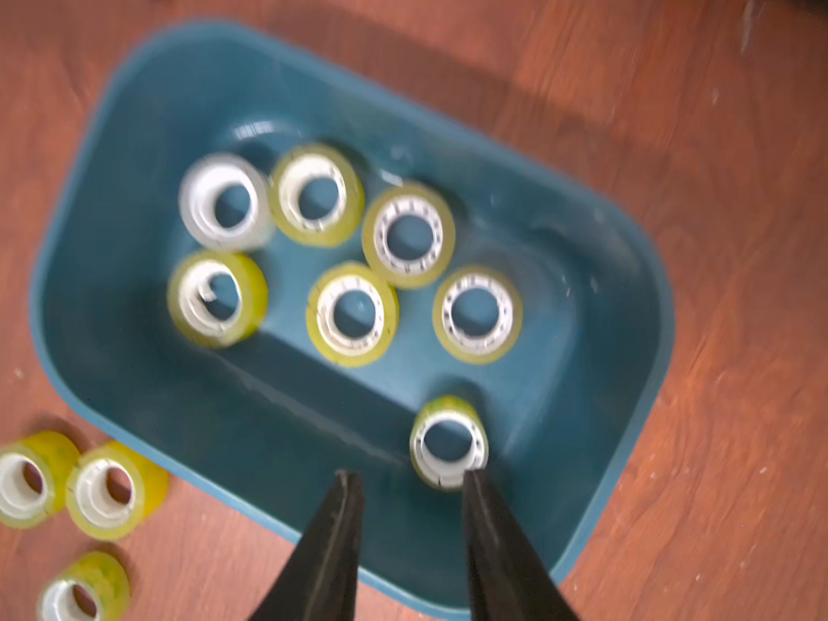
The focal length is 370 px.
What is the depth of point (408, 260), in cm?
20.6
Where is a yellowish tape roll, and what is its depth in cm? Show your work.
Location: (19, 503)
Opposite edges: (14, 442), (50, 515)
Apparent span = √((50 − 14)² + (515 − 442)²) = 81 px
Actual span ≈ 4.4 cm
Distance = focal length × actual span ÷ apparent span = 370 × 4.4 ÷ 81 = 20.1 cm
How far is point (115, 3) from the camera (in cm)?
21.9
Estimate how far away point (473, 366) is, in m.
0.206
